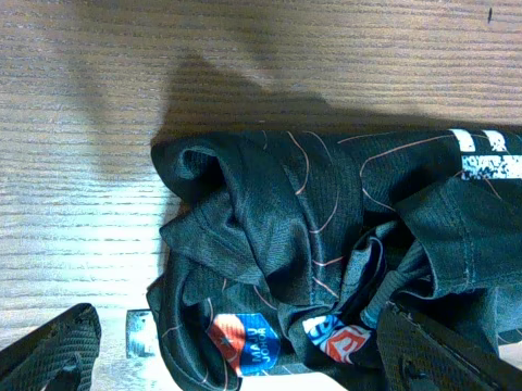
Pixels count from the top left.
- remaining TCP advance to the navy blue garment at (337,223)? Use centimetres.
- About 4.6 cm
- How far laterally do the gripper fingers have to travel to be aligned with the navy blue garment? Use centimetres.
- Right by 3.8 cm
